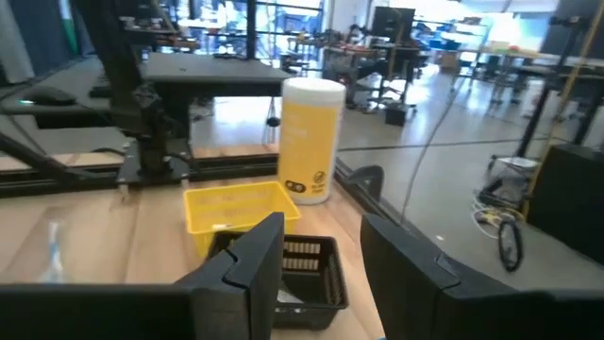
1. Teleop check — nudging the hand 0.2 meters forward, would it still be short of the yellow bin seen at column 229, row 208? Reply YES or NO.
YES
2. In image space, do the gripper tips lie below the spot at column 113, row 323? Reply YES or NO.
NO
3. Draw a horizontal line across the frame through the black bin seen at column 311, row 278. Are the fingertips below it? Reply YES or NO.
NO
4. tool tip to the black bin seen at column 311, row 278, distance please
about 0.316 meters
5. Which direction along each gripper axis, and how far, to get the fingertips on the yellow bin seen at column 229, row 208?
left by 0.125 meters, down by 0.177 meters and forward by 0.356 meters
